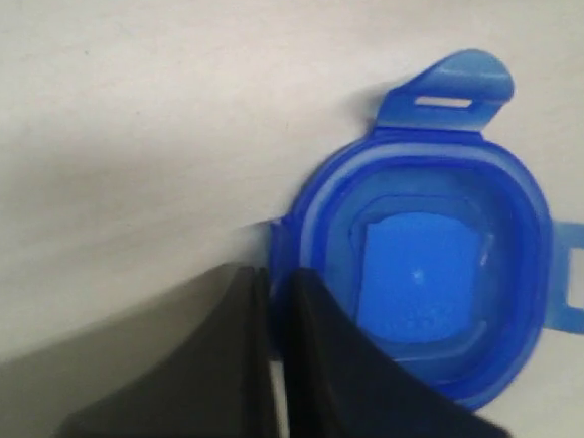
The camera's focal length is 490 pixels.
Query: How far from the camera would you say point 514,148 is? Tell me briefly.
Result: 0.152 meters or so.
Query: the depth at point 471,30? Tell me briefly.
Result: Roughly 0.144 meters.
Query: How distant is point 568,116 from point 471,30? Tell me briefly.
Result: Straight line: 0.043 meters.
